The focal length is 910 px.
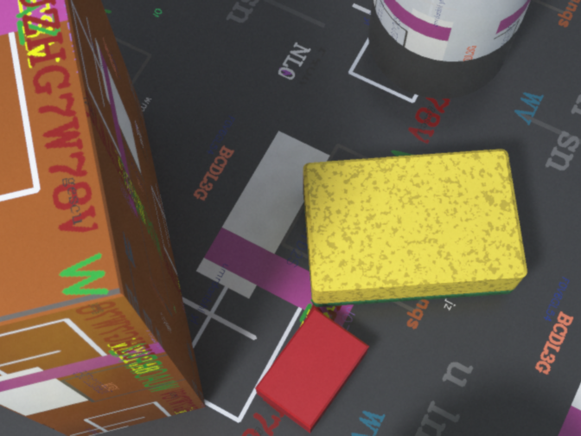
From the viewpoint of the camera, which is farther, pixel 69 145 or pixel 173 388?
pixel 173 388

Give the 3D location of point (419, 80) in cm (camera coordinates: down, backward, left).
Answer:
(-7.0, -46.9, -6.6)

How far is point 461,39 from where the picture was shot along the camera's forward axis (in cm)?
42.6

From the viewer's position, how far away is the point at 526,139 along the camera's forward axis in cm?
47.4

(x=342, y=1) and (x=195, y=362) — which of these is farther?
(x=342, y=1)

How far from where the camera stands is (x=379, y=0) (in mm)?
442

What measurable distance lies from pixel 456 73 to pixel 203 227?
0.488 feet

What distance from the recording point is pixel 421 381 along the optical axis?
0.434 metres

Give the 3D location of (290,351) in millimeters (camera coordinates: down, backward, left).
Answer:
(61, -420, 0)

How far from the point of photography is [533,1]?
50.2cm

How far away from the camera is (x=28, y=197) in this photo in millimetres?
244

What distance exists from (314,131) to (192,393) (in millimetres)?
159

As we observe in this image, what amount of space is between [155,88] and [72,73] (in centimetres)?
23.3

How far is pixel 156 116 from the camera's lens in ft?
1.582

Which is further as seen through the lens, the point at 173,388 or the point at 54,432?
the point at 54,432

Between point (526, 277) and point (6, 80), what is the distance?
28.4 centimetres

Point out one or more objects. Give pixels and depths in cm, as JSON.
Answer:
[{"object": "sponge", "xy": [411, 227], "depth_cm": 42.5}, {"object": "block", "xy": [311, 369], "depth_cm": 41.7}]

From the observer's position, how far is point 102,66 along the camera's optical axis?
323 millimetres
